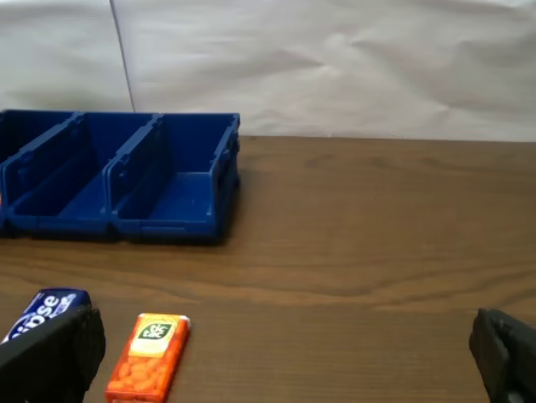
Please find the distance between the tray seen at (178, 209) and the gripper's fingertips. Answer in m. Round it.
0.36m from the fingertips.
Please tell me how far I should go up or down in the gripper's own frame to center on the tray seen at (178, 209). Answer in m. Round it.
The gripper should go 0.15m down.
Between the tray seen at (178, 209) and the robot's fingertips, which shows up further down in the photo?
The robot's fingertips are further down in the photo.
